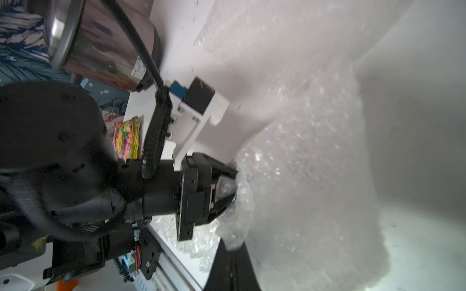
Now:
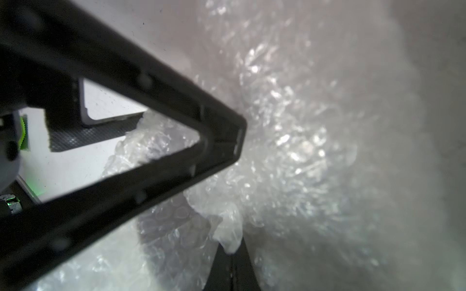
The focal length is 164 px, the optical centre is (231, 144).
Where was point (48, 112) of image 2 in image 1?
moved
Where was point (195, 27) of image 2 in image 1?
[237, 100]
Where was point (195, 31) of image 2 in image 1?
[237, 103]
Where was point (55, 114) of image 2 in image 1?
moved
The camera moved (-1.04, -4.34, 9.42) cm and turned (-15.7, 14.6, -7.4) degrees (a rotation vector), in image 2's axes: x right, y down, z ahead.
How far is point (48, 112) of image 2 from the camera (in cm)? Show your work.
Match in image 1: it moved, so can't triangulate
Depth ≈ 8.6 cm
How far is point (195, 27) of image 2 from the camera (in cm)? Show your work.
Match in image 1: (237, 100)
Lens distortion: small, but non-square pixels can throw off triangulation
Depth ≈ 14.2 cm
